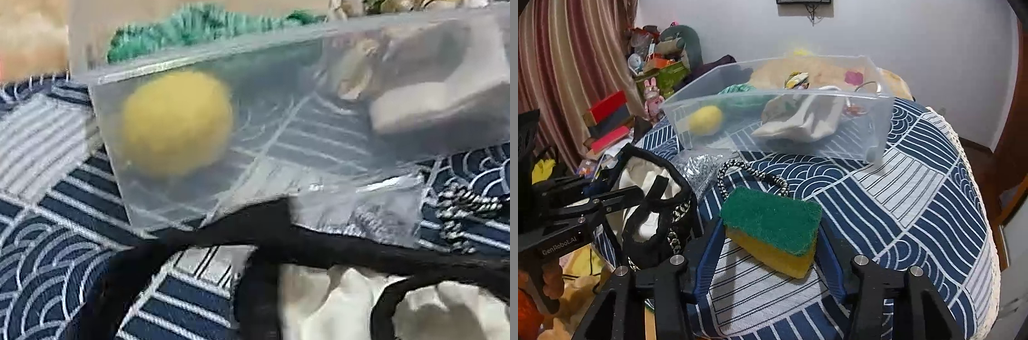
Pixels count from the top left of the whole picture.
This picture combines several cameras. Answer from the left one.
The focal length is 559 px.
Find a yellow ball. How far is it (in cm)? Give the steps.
Position in the image: (177, 119)
Opposite edges: (118, 129), (233, 118)
Apparent size = √((233 − 118)² + (129 − 118)²) = 116 px
True size ≈ 3.9 cm
Depth = focal length × true size ÷ apparent size = 559 × 3.9 ÷ 116 = 18.8 cm
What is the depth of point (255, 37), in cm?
17.0
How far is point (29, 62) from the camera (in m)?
0.563
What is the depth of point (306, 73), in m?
0.184
